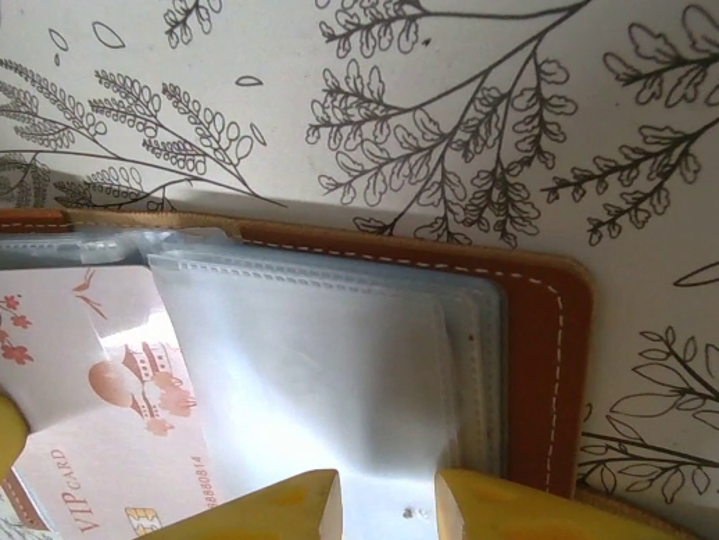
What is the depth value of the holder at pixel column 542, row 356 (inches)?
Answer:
Approx. 2.9 in
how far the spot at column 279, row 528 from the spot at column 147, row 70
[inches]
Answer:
Approx. 3.0 in
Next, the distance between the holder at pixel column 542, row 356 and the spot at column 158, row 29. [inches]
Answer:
Approx. 3.0 in
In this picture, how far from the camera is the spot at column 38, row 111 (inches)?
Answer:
Approx. 4.4 in
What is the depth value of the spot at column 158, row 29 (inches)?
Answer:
Approx. 3.5 in
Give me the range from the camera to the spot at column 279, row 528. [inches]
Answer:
Approx. 2.8 in
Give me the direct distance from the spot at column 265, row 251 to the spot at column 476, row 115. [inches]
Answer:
Approx. 1.6 in
